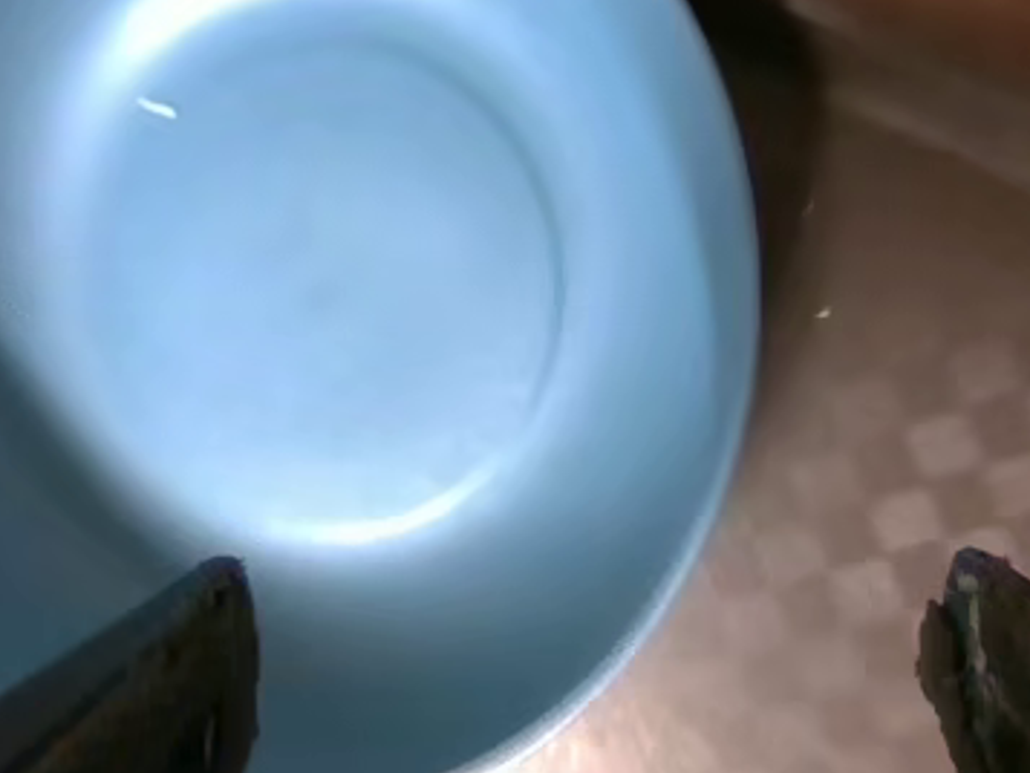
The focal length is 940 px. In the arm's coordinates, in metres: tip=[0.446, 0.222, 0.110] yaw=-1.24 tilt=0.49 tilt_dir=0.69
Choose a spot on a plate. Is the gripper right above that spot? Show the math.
Plate: pixel (258, 298)
Spot straight below the gripper: (658, 500)
Error right in the image ≈ -0.100 m
Error up in the image ≈ 0.036 m
Image right, in the arm's axes = (cos(yaw), sin(yaw)) = (cos(-1.24), sin(-1.24)) = (0.325, -0.946)
Image up, in the arm's axes = (-sin(yaw), cos(yaw)) = (0.946, 0.325)
Move = error right × image right + error up × image up = -0.100 × (0.325, -0.946) + 0.036 × (0.946, 0.325) = (0.002, 0.106) m
Target = tip + move = (0.446, 0.222) + (0.002, 0.106) = (0.448, 0.328) m
Length of the move = √(0.002² + 0.106²) = 0.106 m
Lined up (within 0.02 m)? 0.106 ≥ 0.02, so no
